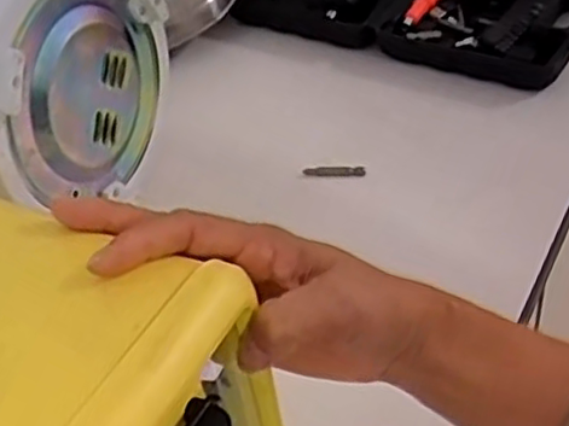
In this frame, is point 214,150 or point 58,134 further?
point 214,150

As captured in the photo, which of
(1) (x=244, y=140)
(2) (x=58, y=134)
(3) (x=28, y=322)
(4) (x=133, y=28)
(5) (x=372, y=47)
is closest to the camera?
(3) (x=28, y=322)

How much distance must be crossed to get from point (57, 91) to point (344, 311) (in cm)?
27.8

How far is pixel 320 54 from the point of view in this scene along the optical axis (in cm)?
75.8

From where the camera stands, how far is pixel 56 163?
1.688ft

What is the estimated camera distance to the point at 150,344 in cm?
28.6

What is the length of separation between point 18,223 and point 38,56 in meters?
0.164

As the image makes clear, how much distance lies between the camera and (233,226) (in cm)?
33.7

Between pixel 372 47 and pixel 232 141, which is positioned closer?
pixel 232 141

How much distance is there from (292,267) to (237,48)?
483 mm

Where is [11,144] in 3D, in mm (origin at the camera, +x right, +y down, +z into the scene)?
(-162, -41, 475)

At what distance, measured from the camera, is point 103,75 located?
545 millimetres

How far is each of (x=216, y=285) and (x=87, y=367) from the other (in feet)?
0.191

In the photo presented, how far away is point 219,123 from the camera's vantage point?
0.688 metres

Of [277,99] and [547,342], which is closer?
[547,342]

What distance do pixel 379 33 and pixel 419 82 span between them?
0.065 meters

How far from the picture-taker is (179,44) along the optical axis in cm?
79.7

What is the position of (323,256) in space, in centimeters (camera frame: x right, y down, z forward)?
(1.7, 1.9, 34.4)

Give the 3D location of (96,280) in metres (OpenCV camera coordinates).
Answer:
(-0.075, 0.027, 0.315)

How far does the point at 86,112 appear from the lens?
0.535 metres

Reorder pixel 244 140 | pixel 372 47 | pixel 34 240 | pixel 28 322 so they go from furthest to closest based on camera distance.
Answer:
pixel 372 47, pixel 244 140, pixel 34 240, pixel 28 322

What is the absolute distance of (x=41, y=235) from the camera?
34.5cm

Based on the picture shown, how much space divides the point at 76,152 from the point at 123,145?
0.050 m
